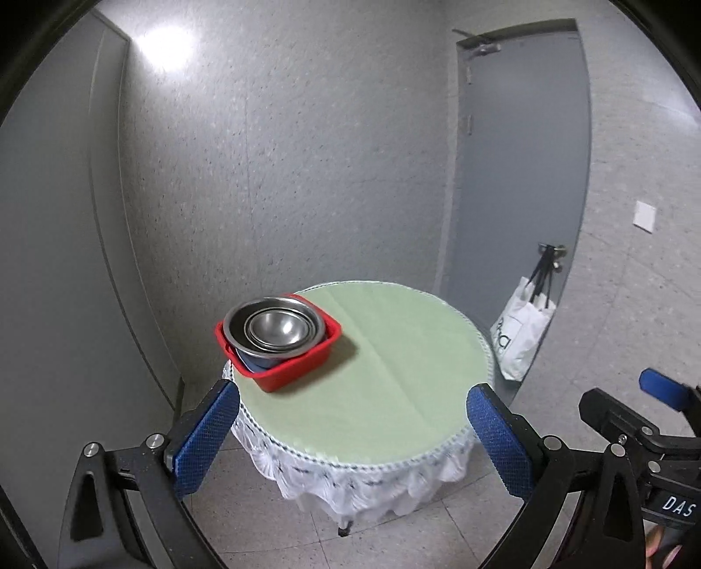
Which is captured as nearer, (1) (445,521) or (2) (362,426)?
(2) (362,426)

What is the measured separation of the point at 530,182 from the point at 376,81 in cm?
99.7

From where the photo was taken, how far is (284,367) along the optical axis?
542 mm

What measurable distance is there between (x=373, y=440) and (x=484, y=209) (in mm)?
1534

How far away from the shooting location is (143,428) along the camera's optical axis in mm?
1012

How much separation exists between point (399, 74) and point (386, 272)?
130.0 cm

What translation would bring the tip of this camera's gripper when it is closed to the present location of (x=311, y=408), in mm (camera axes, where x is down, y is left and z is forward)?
(175, 82, 403)

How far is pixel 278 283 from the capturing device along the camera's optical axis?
1.605 m

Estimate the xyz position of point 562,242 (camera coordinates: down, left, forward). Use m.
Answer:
(-0.293, -0.984, 0.988)

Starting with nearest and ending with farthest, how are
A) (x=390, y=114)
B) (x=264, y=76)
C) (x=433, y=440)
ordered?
(x=433, y=440), (x=264, y=76), (x=390, y=114)

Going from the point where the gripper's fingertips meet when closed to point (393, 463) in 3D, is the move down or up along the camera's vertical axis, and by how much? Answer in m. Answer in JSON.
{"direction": "down", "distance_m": 0.248}

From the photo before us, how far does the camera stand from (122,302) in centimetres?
106.0

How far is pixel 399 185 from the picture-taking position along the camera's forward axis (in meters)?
1.536

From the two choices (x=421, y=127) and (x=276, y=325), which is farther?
(x=421, y=127)

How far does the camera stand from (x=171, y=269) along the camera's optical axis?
1.347 metres

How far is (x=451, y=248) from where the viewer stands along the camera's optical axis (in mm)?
1870

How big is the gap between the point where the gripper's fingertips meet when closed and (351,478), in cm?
39.4

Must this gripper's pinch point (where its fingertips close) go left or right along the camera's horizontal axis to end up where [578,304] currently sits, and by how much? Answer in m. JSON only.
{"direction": "right", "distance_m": 1.000}

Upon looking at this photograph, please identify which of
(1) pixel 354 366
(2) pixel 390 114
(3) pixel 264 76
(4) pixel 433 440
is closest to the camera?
(4) pixel 433 440

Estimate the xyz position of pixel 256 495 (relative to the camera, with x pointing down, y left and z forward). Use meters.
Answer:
(1.008, 0.506, 1.147)

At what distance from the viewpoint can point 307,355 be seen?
575 millimetres

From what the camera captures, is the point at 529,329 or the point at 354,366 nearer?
the point at 354,366

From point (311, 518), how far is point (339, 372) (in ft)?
3.379

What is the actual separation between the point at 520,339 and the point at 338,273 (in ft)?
3.689

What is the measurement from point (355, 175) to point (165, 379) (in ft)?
5.692

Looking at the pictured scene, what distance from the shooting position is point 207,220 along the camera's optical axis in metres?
1.289

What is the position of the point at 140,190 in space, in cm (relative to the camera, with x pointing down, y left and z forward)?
(-62.6, 115.0, 107.9)
